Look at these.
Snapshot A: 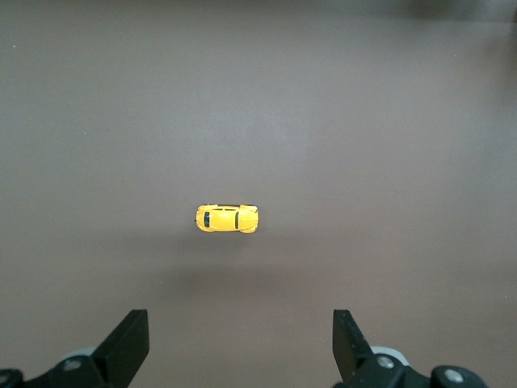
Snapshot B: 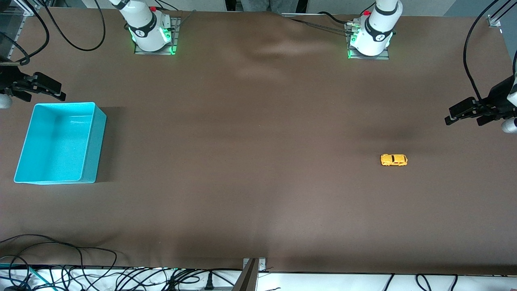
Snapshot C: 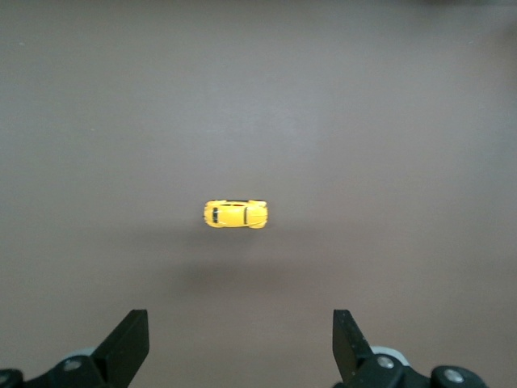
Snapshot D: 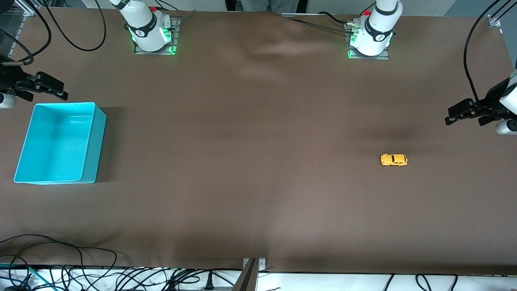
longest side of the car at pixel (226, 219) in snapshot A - 10.8 cm
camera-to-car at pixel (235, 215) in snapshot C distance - 51.7 cm
